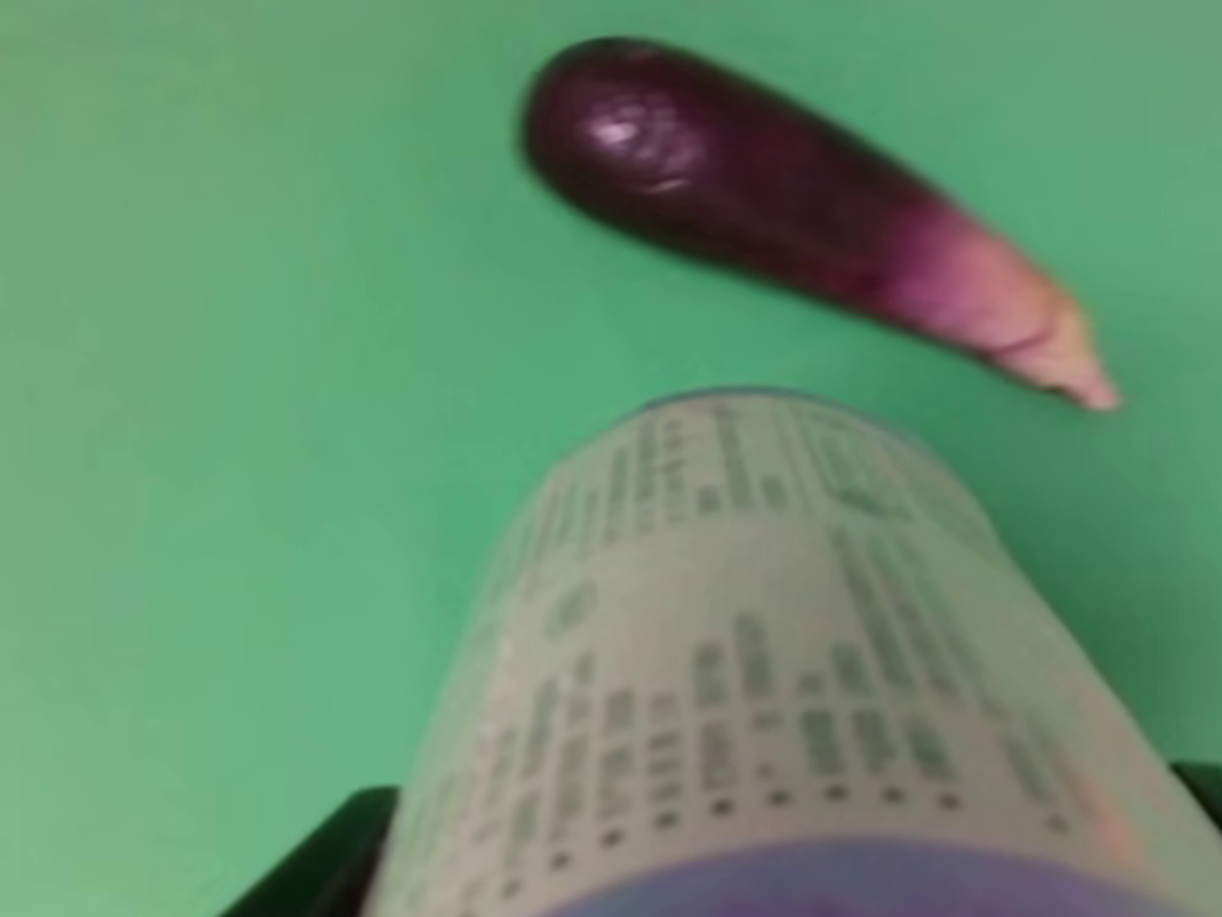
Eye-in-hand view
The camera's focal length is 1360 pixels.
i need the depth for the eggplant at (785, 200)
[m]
0.319 m

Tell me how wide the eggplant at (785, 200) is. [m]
0.039 m

